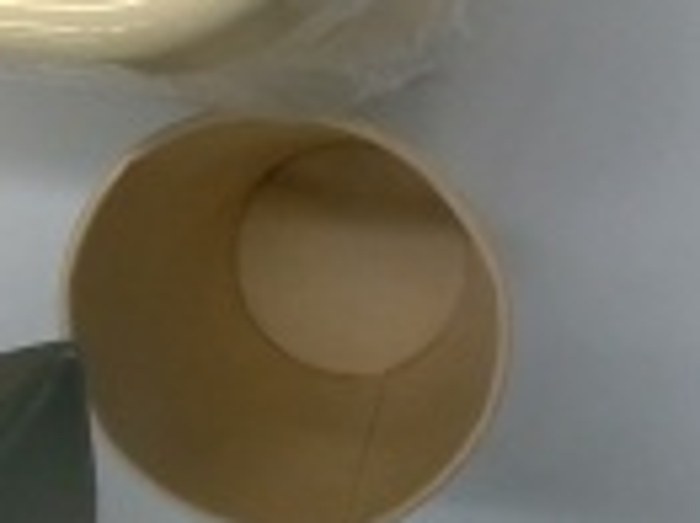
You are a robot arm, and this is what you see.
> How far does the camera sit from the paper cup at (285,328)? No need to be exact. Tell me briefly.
Seen from the camera, the paper cup at (285,328) lies at a depth of 27 centimetres.
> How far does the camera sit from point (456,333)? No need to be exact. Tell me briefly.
Seen from the camera, point (456,333) lies at a depth of 26 centimetres.
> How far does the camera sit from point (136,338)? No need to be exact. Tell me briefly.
Seen from the camera, point (136,338) lies at a depth of 22 centimetres.
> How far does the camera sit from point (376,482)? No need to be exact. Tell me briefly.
Seen from the camera, point (376,482) lies at a depth of 21 centimetres.
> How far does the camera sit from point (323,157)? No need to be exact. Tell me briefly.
Seen from the camera, point (323,157) lies at a depth of 26 centimetres.
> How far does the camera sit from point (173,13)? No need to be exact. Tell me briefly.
Seen from the camera, point (173,13) lies at a depth of 11 centimetres.
